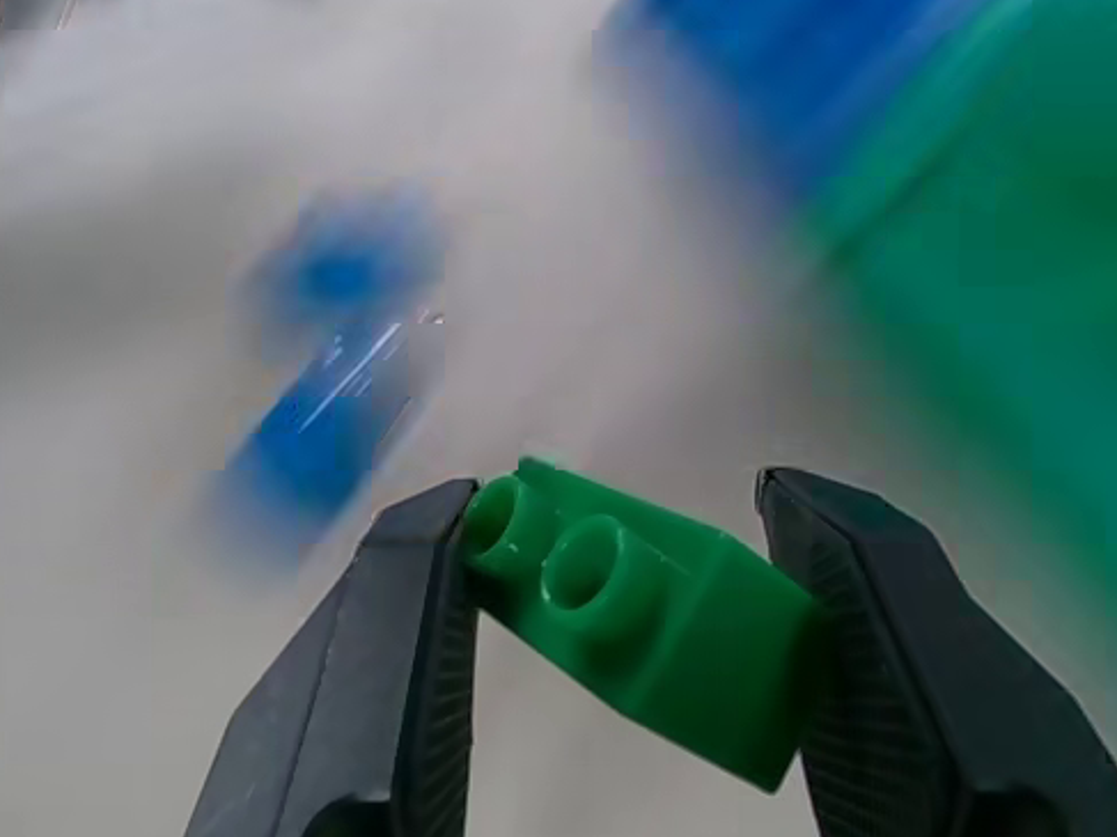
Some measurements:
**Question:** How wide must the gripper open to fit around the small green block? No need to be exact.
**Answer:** Around 17mm

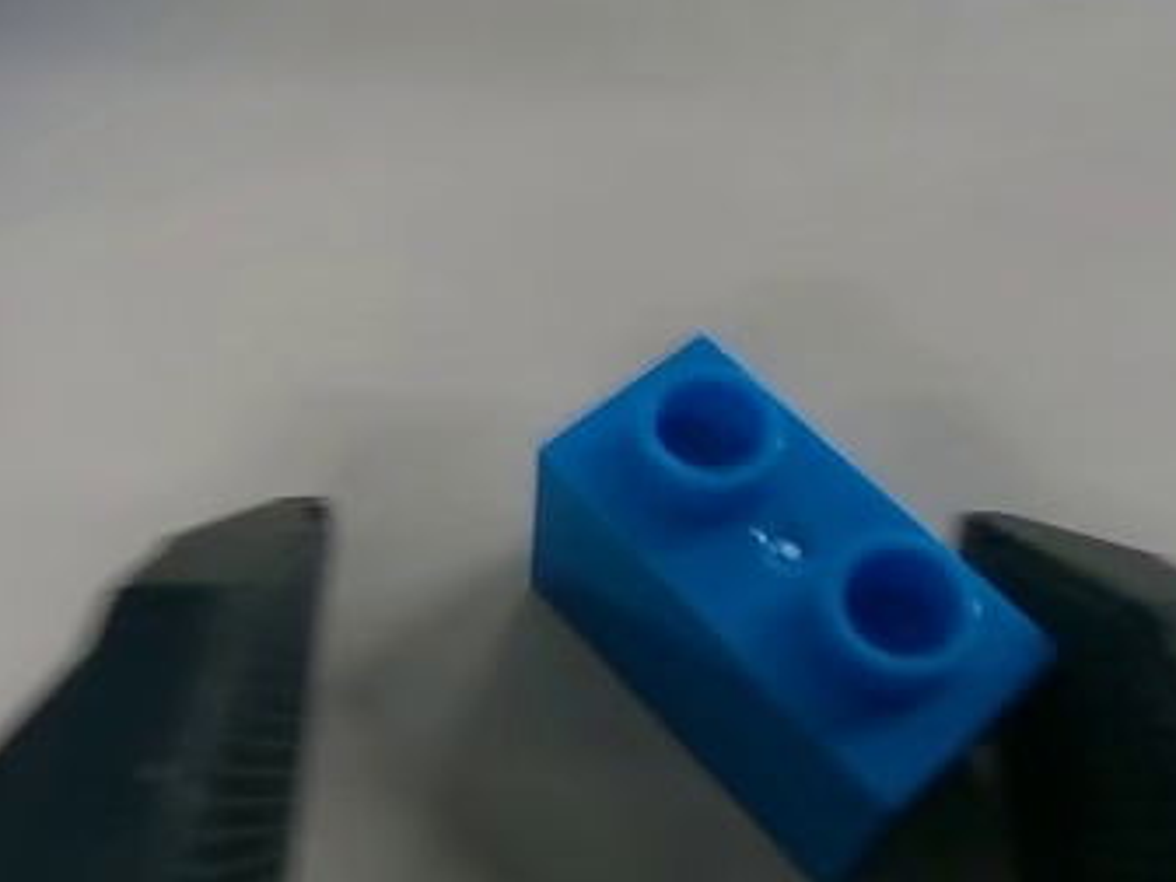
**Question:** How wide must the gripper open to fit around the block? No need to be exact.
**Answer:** Around 32mm

